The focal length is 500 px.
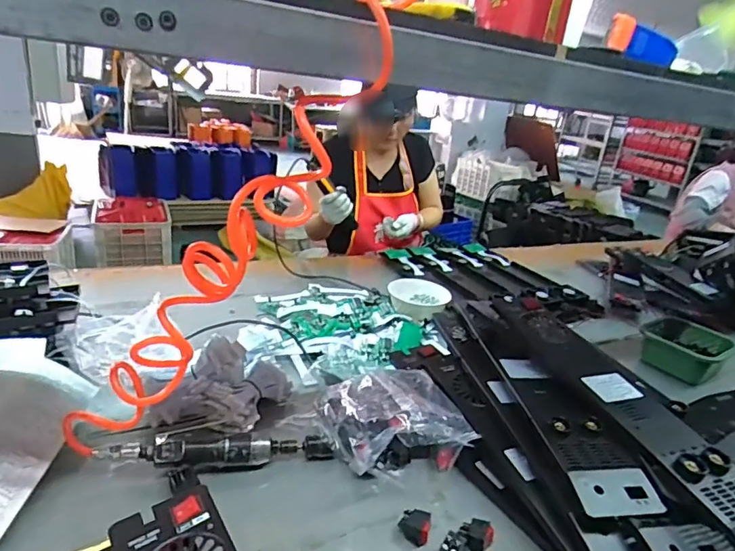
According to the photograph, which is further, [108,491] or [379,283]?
[379,283]

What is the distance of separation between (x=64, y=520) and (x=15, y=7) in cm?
56.0

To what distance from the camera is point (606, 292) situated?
1.377m

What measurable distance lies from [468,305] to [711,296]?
888 mm

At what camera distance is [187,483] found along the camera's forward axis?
58.4cm

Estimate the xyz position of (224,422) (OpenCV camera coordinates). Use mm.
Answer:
(-196, 201, 687)

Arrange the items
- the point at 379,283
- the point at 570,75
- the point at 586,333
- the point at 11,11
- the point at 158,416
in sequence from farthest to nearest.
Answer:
the point at 379,283 > the point at 586,333 > the point at 158,416 > the point at 570,75 > the point at 11,11

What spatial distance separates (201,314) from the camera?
106.8cm

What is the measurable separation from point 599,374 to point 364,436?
0.361m

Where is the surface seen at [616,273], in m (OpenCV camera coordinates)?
(0.768, -0.008, 1.540)

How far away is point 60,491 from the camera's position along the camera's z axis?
609mm

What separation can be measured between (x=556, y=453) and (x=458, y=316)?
0.375 m

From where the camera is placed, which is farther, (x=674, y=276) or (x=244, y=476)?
(x=674, y=276)

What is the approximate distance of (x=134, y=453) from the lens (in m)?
0.605

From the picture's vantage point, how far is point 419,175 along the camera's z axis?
1.721 m

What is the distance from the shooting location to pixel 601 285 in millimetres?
1447

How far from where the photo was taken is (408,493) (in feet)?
2.089

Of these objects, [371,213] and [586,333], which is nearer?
[586,333]

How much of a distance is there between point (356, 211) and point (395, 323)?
2.315ft

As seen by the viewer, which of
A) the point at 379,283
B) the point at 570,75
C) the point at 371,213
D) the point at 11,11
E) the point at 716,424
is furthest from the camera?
the point at 371,213

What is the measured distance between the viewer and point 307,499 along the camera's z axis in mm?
625

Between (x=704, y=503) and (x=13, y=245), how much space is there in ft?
9.363

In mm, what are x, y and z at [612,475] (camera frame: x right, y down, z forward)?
(286, 234, 586)
